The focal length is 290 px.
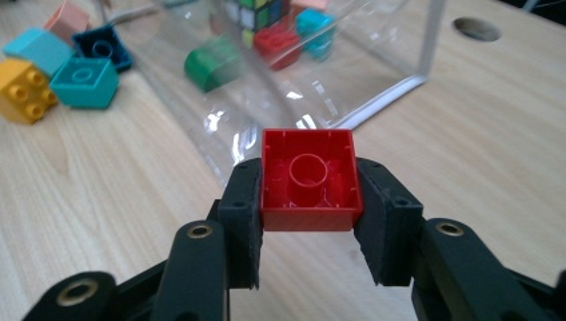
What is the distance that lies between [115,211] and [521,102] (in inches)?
12.67

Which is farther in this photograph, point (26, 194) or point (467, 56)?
point (467, 56)

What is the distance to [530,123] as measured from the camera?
0.231m

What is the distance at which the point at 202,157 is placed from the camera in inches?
7.76

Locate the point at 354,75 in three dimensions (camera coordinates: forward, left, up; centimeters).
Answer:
(25.6, -6.3, 7.5)

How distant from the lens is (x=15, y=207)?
0.170 meters

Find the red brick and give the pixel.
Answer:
[307,179]

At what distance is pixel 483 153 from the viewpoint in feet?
0.690

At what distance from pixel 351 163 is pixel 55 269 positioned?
0.162m

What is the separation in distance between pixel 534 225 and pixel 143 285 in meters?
0.219

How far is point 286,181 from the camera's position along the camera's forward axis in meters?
0.099

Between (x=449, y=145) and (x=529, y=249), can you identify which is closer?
(x=529, y=249)

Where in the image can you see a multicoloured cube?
(259, 12)

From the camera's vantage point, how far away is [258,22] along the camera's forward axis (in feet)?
0.816

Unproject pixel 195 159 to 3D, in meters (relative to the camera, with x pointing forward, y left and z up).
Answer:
(0.195, 0.058, 0.001)

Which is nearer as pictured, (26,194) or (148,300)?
(148,300)

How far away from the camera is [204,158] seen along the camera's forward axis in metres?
0.196

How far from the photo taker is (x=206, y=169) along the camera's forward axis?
19.1cm
